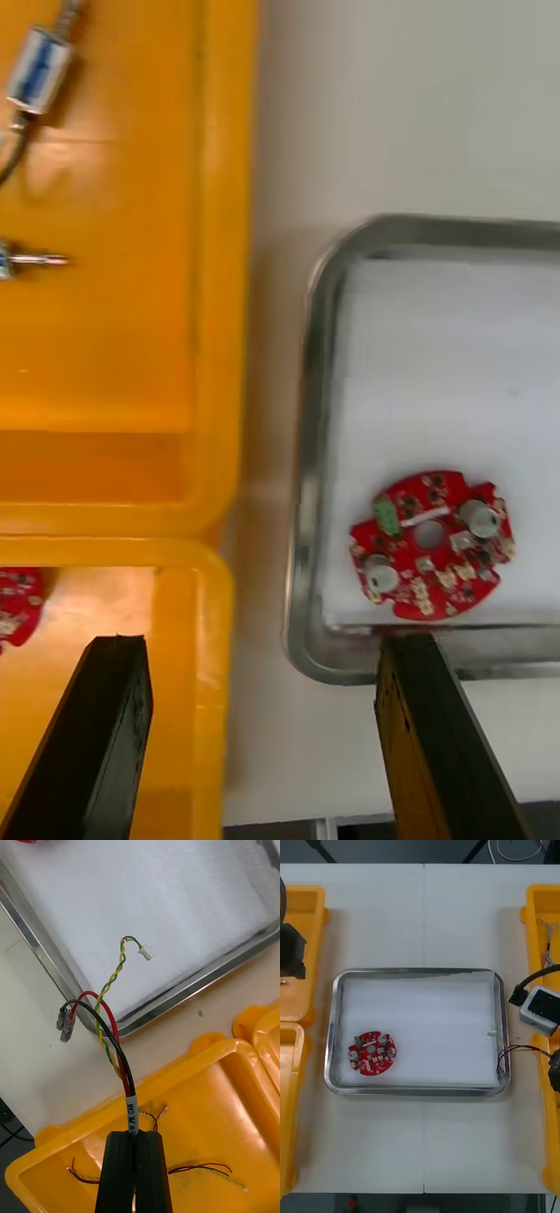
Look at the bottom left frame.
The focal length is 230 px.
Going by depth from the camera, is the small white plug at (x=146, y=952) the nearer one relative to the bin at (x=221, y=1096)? Yes
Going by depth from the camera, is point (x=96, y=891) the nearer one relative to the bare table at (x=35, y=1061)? Yes
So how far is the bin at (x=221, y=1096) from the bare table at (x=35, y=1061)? 25 centimeters
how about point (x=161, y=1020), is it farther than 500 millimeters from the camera No
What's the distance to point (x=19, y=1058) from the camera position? 30 centimeters
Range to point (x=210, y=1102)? 30 centimeters
